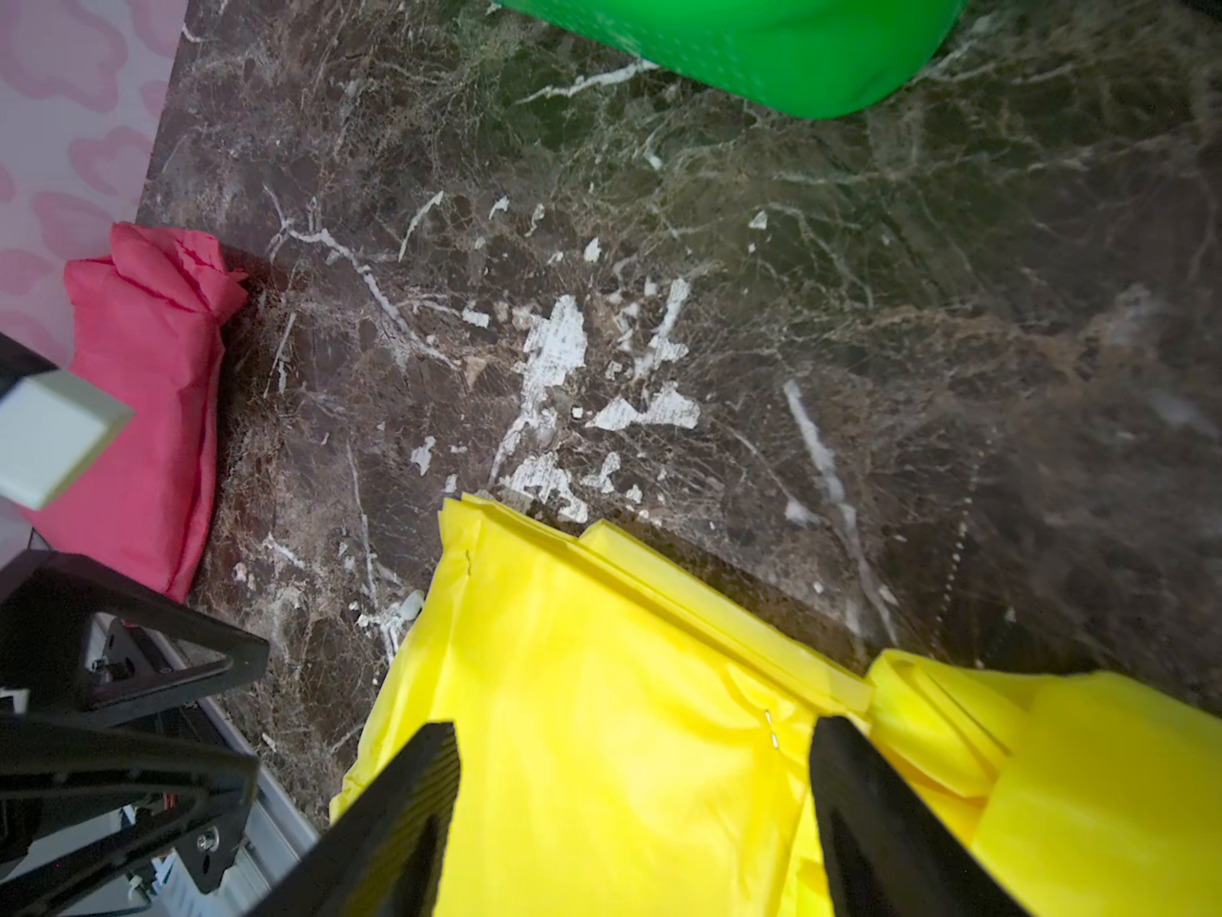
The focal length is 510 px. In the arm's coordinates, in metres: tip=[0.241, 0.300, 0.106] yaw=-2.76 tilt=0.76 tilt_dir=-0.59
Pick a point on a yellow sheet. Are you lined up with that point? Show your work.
Yellow sheet: at (632, 704)
Spot straight below the gripper: (744, 662)
Gap right in the image ≈ -0.039 m
Gap up in the image ≈ -0.018 m
Image right, in the arm's axes = (cos(yaw), sin(yaw)) = (cos(-2.76), sin(-2.76)) = (-0.928, -0.372)
Image up, in the arm's axes = (-sin(yaw), cos(yaw)) = (0.372, -0.928)
Move = gap right × image right + gap up × image up = -0.039 × (-0.928, -0.372) + (-0.018) × (0.372, -0.928) = (0.029, 0.031) m
Goal = tip + move = (0.241, 0.300) + (0.029, 0.031) = (0.270, 0.331) m
Distance to move = √(0.029² + 0.031²) = 0.042 m
Lined up (within 0.02 m)? 0.042 ≥ 0.02, so no
